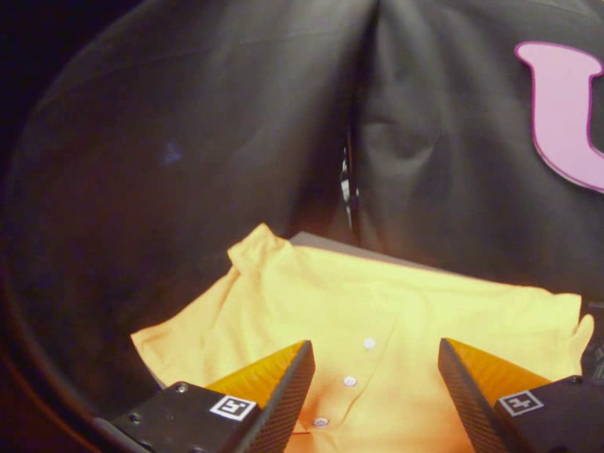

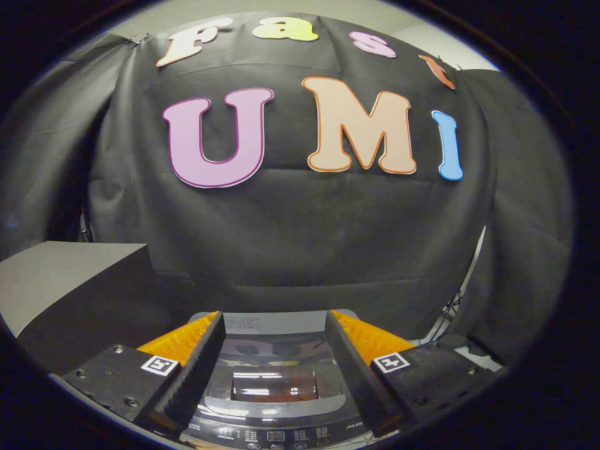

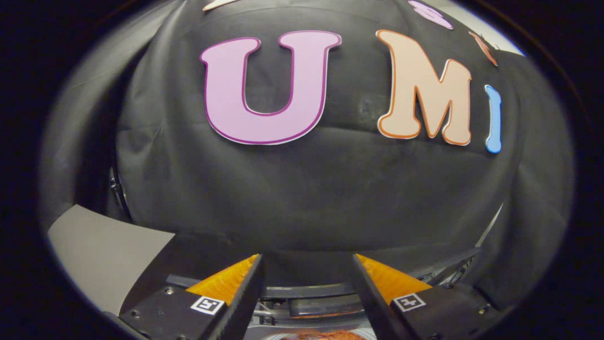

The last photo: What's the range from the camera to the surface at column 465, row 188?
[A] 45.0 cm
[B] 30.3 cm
[A] 45.0 cm
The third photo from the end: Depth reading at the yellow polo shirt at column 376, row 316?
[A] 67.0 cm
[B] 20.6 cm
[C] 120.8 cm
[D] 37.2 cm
[B] 20.6 cm
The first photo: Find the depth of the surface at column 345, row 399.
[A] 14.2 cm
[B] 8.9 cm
[A] 14.2 cm
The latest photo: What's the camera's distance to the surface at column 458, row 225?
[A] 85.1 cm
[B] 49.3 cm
[B] 49.3 cm
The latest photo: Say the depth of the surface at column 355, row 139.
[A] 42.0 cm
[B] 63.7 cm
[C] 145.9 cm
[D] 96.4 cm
[A] 42.0 cm
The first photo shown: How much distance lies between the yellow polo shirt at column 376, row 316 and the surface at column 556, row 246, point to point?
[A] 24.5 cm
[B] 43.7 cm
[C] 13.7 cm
[B] 43.7 cm
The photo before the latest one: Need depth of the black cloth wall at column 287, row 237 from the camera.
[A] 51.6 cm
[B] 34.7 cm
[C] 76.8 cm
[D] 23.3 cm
[A] 51.6 cm
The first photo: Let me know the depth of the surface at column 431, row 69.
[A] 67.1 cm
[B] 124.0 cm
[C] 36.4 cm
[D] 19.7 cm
[C] 36.4 cm
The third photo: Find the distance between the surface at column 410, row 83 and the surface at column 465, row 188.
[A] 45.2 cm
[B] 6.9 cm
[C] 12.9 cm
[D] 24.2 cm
[A] 45.2 cm
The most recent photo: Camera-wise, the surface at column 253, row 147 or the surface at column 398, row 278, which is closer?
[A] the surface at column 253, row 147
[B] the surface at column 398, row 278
[B] the surface at column 398, row 278
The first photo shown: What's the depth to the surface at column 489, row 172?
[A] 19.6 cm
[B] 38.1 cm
[B] 38.1 cm
